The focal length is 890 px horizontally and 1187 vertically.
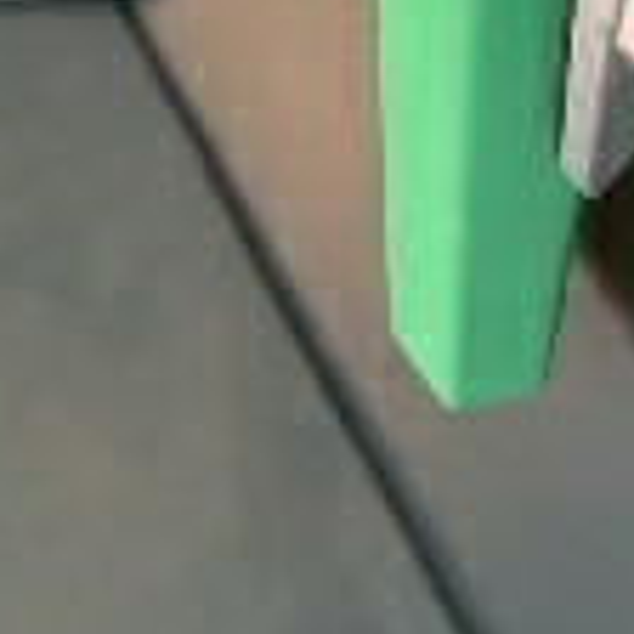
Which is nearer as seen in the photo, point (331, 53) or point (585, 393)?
point (585, 393)

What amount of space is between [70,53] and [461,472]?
237 millimetres

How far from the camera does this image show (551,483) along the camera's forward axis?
0.31 metres

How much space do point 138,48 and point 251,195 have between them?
3.40 inches

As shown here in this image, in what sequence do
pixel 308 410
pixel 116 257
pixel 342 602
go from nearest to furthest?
pixel 342 602, pixel 308 410, pixel 116 257

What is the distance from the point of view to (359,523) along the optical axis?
1.141 feet

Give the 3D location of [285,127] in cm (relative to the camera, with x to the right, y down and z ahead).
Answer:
(-1.3, -6.1, 37.9)

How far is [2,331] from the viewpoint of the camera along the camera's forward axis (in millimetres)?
387

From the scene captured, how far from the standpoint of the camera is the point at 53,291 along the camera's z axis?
39.0 centimetres

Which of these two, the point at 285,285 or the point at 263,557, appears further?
the point at 285,285

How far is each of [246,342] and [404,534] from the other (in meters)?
0.09

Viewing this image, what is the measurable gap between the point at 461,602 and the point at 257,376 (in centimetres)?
10.5

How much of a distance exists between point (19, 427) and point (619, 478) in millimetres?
231

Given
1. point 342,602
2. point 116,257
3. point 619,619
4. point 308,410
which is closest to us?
point 619,619

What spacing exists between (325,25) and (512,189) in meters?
0.24

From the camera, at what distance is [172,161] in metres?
0.41

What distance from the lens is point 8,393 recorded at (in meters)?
0.38

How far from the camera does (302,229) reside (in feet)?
1.24

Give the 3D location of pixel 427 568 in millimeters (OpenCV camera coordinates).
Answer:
(43, 73, 348)

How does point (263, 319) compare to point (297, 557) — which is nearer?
point (297, 557)

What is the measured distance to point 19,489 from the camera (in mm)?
365

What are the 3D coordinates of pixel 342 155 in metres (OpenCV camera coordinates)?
(0.011, -0.049, 0.359)

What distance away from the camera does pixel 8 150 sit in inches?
16.32
